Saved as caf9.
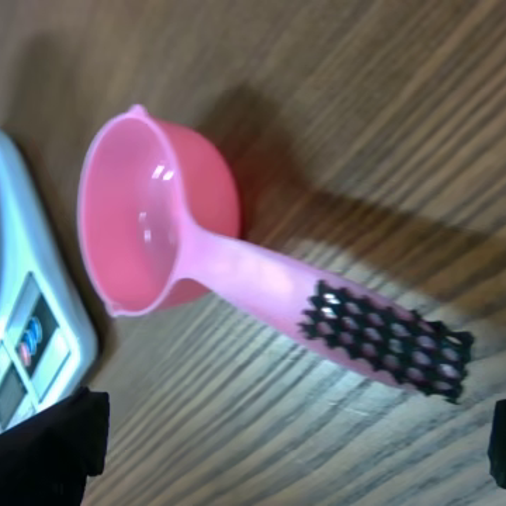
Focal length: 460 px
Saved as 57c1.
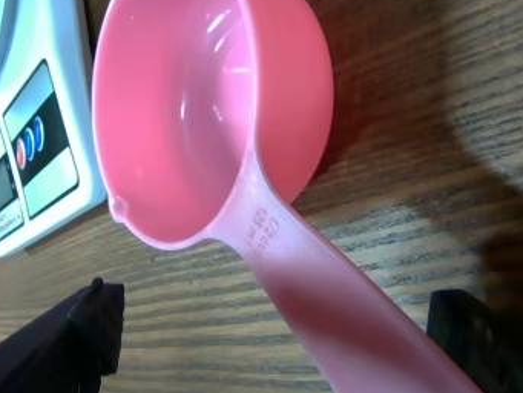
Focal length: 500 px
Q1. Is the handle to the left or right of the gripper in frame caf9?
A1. right

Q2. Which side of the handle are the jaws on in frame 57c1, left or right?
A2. left

